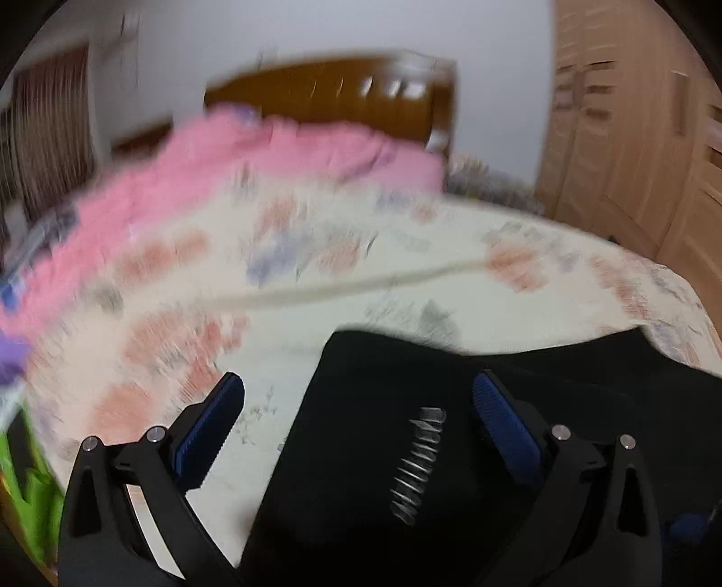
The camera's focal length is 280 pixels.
Where along the depth axis is the spot at (593, 337), counting from the camera? Give it in centimeters. Answer: approx. 21.0cm
Distance, the bedspread at (316, 289) to the spot at (364, 134)? Give it in centimeters. Answer: approx. 117.3cm
Is the bedspread at (316, 289) out past 20cm from the camera? (yes/no) Answer: yes
Nearer to camera: the spot at (577, 173), or the spot at (270, 319)? Answer: the spot at (270, 319)
I want to know how far the spot at (364, 134) is from the camera. Give it in centimeters. Answer: approx. 115.8cm
